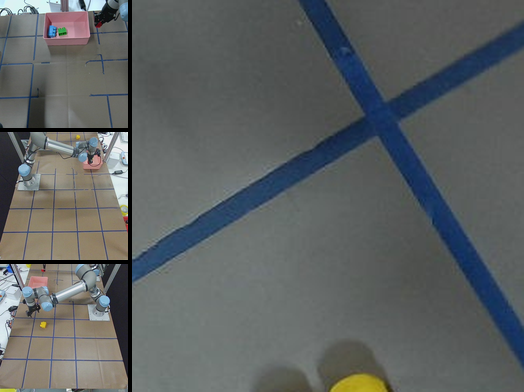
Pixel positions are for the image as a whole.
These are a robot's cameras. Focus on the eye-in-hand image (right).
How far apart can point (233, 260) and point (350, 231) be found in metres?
0.054

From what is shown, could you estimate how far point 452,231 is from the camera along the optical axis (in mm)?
330

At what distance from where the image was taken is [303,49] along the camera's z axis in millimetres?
317

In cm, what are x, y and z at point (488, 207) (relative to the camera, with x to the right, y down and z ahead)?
(7.0, 0.5, 32.9)

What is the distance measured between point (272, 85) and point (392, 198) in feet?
0.238

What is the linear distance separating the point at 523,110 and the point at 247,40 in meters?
0.124

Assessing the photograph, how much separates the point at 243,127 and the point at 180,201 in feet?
0.143

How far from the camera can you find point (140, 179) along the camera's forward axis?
32.2 cm

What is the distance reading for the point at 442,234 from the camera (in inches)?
12.98

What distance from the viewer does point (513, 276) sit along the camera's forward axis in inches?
13.13

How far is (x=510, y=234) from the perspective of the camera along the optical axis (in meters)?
0.331

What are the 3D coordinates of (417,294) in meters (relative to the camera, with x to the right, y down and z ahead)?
(0.040, 0.044, 0.333)

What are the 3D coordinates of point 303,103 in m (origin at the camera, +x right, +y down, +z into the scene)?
(-0.011, -0.041, 0.320)

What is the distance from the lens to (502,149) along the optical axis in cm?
32.6

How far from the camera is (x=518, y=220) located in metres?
0.330

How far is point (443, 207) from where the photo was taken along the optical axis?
32.8cm

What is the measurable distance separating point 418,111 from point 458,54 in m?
0.030

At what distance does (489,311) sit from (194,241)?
13.6 centimetres
